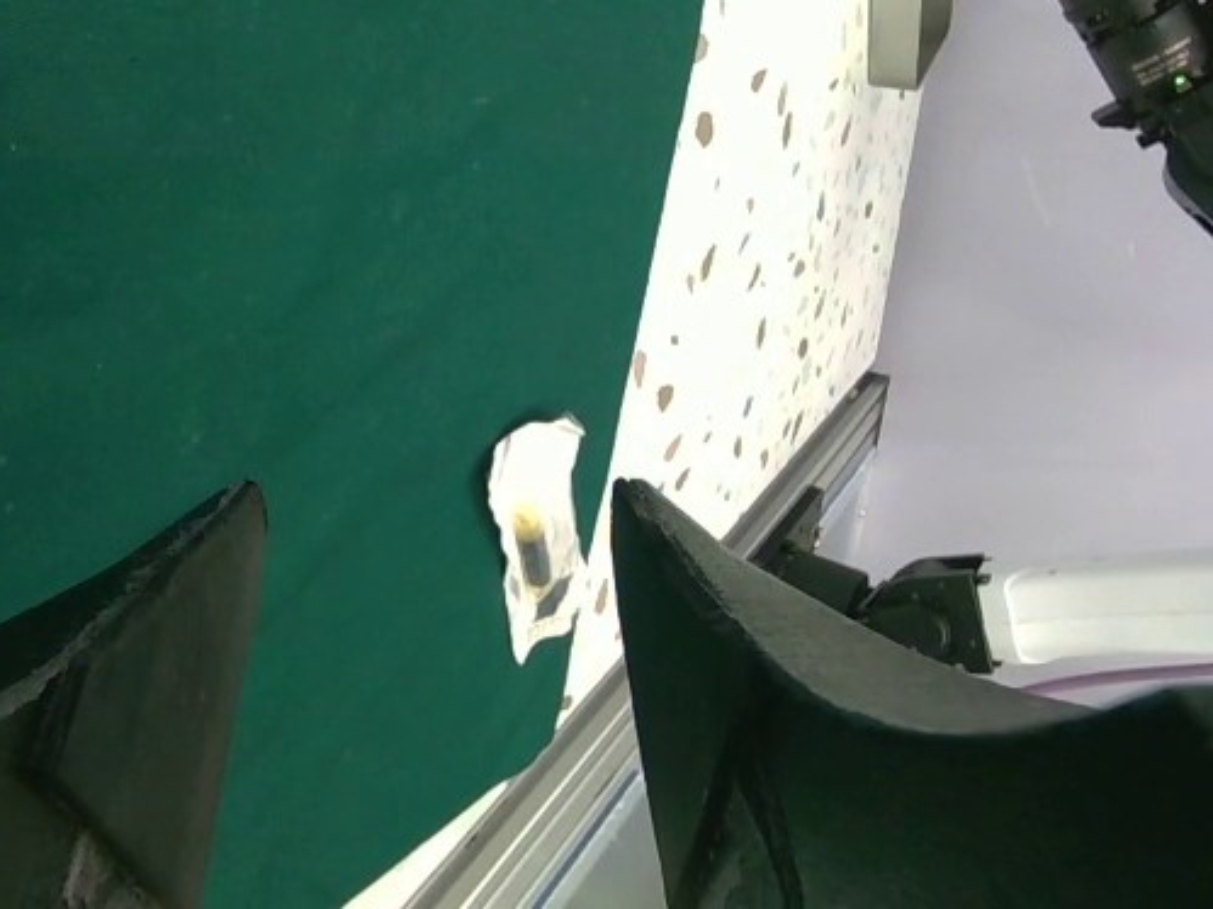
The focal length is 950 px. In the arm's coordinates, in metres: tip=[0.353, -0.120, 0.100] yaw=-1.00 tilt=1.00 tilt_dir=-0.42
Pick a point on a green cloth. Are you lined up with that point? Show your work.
Green cloth: pixel (188, 108)
Where the gripper would land if lowered straight down: (115, 358)
Offset right in the picture ≈ 0.024 m
Offset up in the picture ≈ 0.049 m
Picture right, in the arm's axes = (cos(yaw), sin(yaw)) = (cos(-1.00), sin(-1.00)) = (0.540, -0.841)
Picture up, in the arm's axes = (-sin(yaw), cos(yaw)) = (0.841, 0.540)
Move = offset right × picture right + offset up × picture up = 0.024 × (0.540, -0.841) + 0.049 × (0.841, 0.540) = (0.054, 0.006) m
New position = tip + move = (0.353, -0.120) + (0.054, 0.006) = (0.407, -0.114) m
Distance to move = √(0.054² + 0.006²) = 0.054 m
Lined up (within 0.02 m)? 0.054 ≥ 0.02, so no
